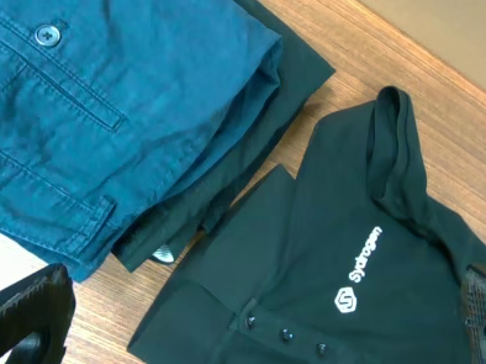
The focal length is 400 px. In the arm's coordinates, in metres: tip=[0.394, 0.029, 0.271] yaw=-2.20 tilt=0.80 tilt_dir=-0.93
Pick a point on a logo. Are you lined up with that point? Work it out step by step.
Logo: at (347, 297)
Spot straight below the gripper: (174, 270)
Gap right in the image ≈ 0.167 m
Gap up in the image ≈ -0.026 m
Image right, in the arm's axes = (cos(yaw), sin(yaw)) = (cos(-2.20), sin(-2.20)) = (-0.589, -0.808)
Image up, in the arm's axes = (-sin(yaw), cos(yaw)) = (0.808, -0.589)
Move = gap right * image right + gap up * image up = 0.167 * (-0.589, -0.808) + (-0.026) * (0.808, -0.589) = (-0.119, -0.120) m
Target = tip + move = (0.394, 0.029) + (-0.119, -0.120) = (0.275, -0.091) m
Distance to move = sqrt((-0.119)^2 + (-0.120)^2) = 0.169 m
Lined up (within 0.02 m)? 0.169 >= 0.02, so no
